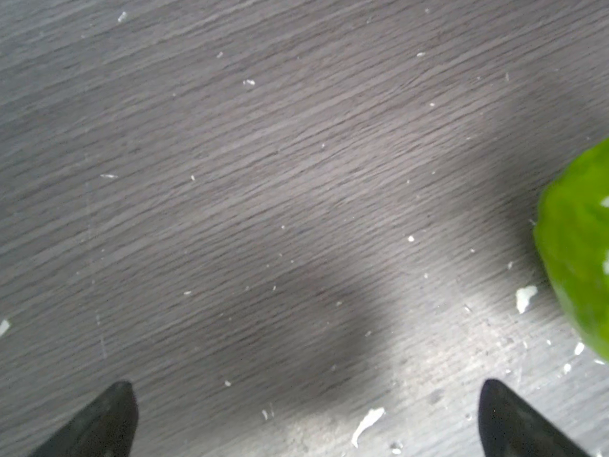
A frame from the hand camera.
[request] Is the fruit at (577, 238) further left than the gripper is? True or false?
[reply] false
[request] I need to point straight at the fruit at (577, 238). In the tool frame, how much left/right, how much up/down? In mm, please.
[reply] 82 to the right, 32 up
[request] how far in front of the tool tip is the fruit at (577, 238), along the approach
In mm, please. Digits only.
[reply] 26
